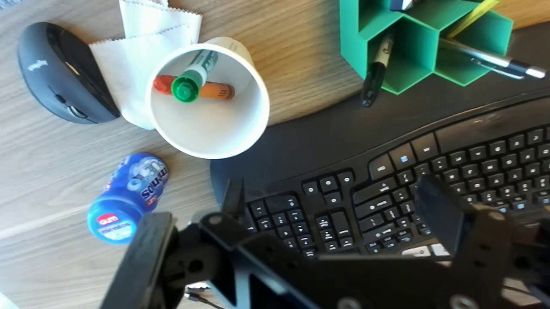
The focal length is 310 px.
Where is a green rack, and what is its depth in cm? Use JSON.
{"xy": [412, 60], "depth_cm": 26.8}
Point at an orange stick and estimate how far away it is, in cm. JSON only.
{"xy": [218, 90], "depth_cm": 29.0}
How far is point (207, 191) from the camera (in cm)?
40.6
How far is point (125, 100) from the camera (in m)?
0.334
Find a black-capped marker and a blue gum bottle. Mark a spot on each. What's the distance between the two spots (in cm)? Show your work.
Black-capped marker: pixel (377, 71), depth ≈ 23.5 cm
Blue gum bottle: pixel (129, 195), depth ≈ 30.6 cm
Difference across the image ≈ 24.1 cm
Depth difference = 30.6 - 23.5 = 7.1 cm
Total distance = √(difference across the image² + depth difference²) = √(24.1² + 7.1²) = 25.1 cm
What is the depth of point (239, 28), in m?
0.307
